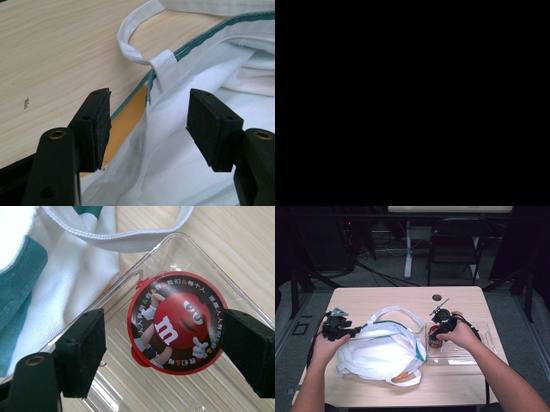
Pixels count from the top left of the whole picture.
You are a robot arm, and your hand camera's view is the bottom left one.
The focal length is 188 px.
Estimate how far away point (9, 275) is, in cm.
10.1
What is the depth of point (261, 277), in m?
0.205
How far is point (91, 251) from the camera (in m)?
0.165
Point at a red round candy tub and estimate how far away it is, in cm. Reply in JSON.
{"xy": [176, 322], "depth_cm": 11.1}
